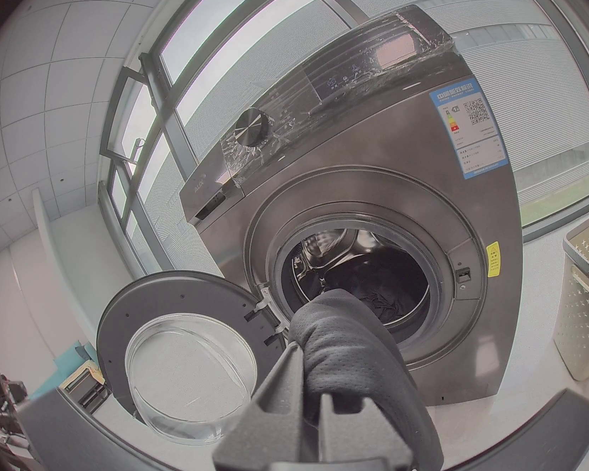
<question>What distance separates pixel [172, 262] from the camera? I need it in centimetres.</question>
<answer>219.8</answer>
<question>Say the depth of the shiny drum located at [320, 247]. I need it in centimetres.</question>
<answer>64.8</answer>
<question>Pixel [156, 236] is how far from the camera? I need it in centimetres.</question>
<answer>222.8</answer>
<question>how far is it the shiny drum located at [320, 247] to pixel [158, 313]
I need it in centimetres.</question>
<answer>51.5</answer>
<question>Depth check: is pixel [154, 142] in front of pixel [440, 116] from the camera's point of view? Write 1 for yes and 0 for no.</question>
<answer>0</answer>
